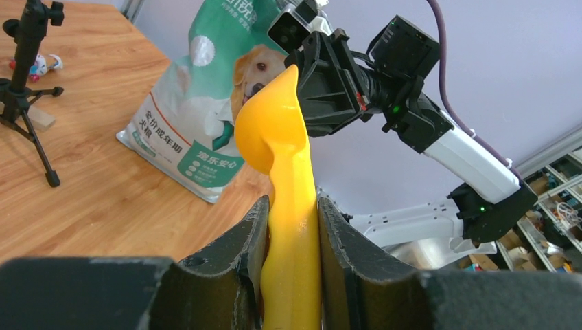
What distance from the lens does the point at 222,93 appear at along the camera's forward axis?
17.28 inches

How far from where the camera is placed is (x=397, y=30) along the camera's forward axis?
0.334 meters

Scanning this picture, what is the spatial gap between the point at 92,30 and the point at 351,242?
2.647ft

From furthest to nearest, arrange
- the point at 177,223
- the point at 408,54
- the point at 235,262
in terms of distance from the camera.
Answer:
the point at 177,223
the point at 408,54
the point at 235,262

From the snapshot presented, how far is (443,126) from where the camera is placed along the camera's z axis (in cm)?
39.6

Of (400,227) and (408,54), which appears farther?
(400,227)

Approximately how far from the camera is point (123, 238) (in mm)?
427

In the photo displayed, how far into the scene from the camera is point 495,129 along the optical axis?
0.723 meters

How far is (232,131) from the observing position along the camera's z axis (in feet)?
1.514

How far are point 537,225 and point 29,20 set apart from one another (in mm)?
5018

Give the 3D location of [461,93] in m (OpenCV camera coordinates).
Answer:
(0.397, -0.179, 0.707)

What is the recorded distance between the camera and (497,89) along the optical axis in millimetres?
684

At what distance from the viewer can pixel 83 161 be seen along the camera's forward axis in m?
0.457

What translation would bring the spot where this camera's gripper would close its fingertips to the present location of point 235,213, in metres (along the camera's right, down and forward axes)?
(-0.123, 0.076, 0.459)

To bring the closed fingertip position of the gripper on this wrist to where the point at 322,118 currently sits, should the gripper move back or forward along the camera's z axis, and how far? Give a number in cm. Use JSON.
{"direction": "forward", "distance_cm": 13.2}

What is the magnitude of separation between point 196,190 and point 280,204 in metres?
0.465

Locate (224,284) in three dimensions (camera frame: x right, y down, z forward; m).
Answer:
(-0.011, 0.018, 0.045)

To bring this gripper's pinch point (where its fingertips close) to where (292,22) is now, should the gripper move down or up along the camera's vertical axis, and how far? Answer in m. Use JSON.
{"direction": "up", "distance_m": 0.186}

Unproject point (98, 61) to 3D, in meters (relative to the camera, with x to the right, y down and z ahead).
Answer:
(-0.411, -0.220, 0.610)

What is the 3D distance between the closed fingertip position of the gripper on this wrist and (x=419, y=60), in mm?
282

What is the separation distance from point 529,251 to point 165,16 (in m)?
4.450

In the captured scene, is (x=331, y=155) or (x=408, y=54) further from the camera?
(x=331, y=155)

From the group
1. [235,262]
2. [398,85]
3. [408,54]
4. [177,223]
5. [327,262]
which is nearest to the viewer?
[235,262]

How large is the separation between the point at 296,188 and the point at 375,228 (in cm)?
45.2

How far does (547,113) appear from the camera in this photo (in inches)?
26.76

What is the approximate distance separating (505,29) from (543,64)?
11.6cm

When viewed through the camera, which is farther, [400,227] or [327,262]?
[400,227]
